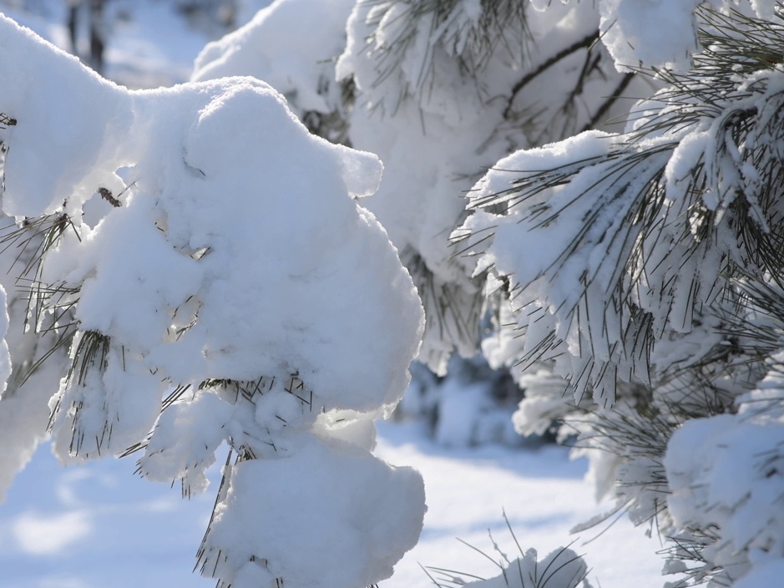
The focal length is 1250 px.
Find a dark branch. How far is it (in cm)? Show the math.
Pixel: (548, 65)
Edges: (502, 114), (596, 31)
Apparent size = √((596 - 502)² + (114 - 31)²) = 125 px
Real size ≈ 13.0 cm
Depth = focal length · real size / apparent size = 1250 · 13.0 / 125 = 130.0 cm
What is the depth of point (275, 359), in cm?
91.1
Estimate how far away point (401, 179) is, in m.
1.349
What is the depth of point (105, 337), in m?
0.910
